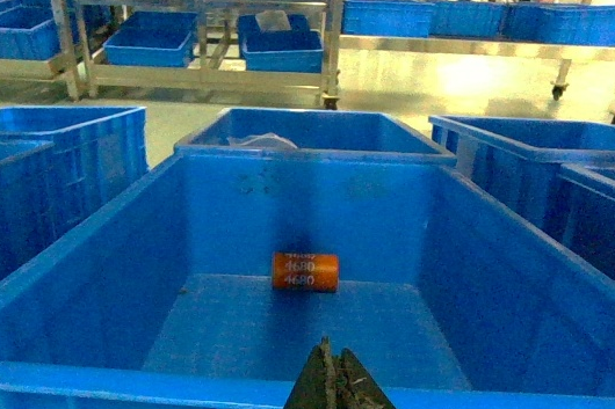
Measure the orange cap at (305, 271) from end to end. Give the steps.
Actual size ≈ 7.6 cm
Opposite edges: (273, 271), (338, 273)
Size in the image = √((338 - 273)² + (273 - 271)²) = 65 px
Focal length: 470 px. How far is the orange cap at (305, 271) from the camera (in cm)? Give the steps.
Distance = focal length · actual size / size in the image = 470 · 7.6 / 65 = 55.0 cm
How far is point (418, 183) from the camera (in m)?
0.545
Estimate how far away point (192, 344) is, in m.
0.466
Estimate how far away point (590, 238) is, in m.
0.504
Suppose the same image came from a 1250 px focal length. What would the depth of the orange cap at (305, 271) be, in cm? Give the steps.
Distance = focal length · actual size / size in the image = 1250 · 7.6 / 65 = 146.2 cm
